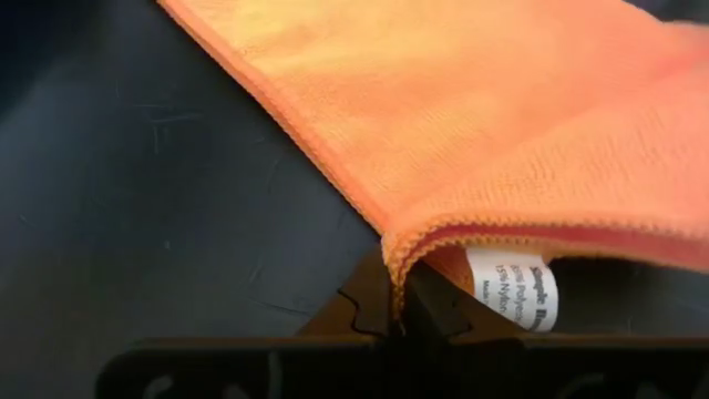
Out of the spot at pixel (465,68) and the white label seen at (512,285), which one is the farther away? Answer: Of the spot at pixel (465,68) and the white label seen at (512,285), the more remote from the camera is the spot at pixel (465,68).
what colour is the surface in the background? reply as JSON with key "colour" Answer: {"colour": "black"}
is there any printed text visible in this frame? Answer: Yes, on the white tag.
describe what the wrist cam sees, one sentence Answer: An orange cloth with a white printed tag lies over a dark, scuffed surface, with one corner at the dark gripper at the bottom of the frame.
